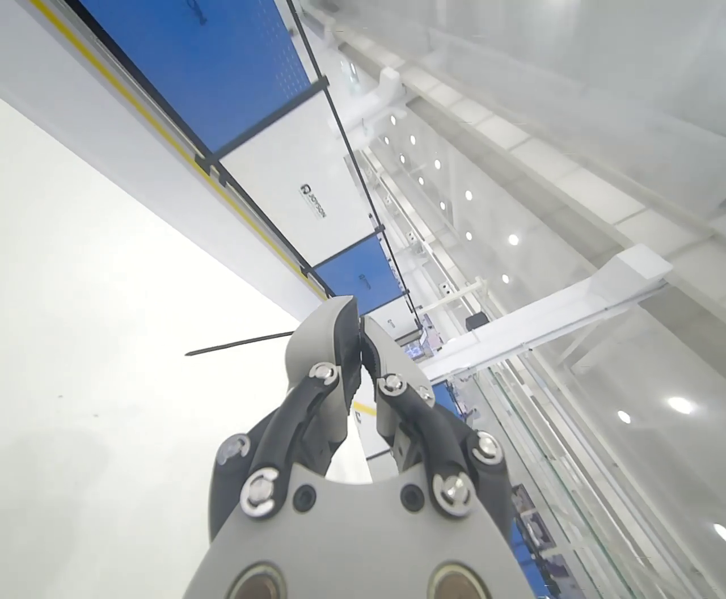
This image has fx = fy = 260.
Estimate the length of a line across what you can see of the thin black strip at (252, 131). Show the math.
Real span ≈ 87.0 cm
Edges: (210, 161), (327, 80)
Span in the image = sqrt((327 - 210)^2 + (161 - 80)^2) = 142 px
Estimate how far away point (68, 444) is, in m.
0.19
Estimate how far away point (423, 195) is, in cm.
554.9
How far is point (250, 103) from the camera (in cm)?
145.7
